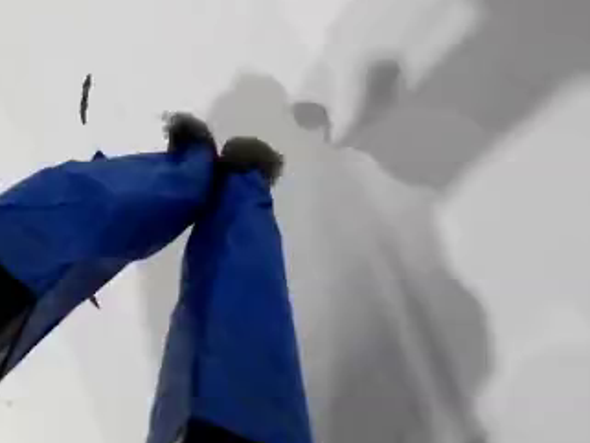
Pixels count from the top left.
The depth of pixel 353,43 is 17 centimeters.
Judging by eye, pixel 307,309 is 18 centimeters from the camera.
Judging by eye, pixel 335,199 is 17 centimeters from the camera.
When pixel 74,149 and pixel 368,289 are compared by camera distance, the farther is pixel 74,149.
From the viewpoint of this photo, pixel 57,405 is 21 centimeters away.
